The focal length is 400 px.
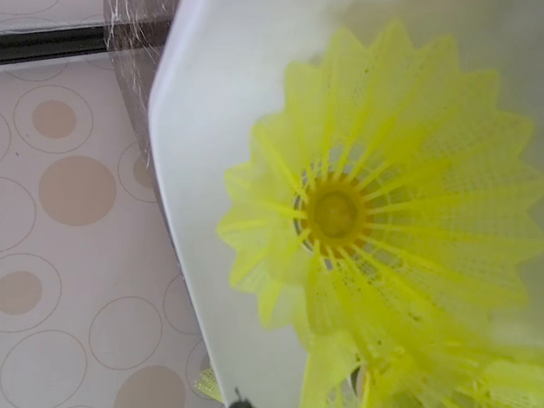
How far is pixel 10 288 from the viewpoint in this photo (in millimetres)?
632

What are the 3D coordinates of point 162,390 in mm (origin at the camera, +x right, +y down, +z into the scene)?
(-171, 282, 680)

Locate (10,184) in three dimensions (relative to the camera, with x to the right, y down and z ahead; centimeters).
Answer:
(-38.1, -2.9, 64.7)

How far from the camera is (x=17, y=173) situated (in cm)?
65.1

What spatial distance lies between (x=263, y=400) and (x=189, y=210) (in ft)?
0.253

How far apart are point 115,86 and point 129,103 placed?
0.463ft

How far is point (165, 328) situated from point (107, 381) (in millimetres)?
106

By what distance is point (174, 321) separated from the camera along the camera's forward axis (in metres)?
0.698

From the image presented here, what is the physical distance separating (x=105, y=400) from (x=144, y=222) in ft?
0.849

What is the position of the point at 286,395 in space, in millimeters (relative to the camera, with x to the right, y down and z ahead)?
(7, 73, 163)

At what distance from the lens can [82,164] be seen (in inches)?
26.84

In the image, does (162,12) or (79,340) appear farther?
(79,340)

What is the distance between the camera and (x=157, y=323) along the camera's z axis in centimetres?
69.0

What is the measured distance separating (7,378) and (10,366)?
0.050 feet

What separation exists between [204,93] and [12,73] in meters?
0.685

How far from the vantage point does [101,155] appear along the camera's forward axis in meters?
0.692

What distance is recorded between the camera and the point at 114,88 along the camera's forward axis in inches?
28.00

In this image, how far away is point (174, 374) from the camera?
2.259ft

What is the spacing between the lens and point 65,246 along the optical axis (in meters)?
0.660
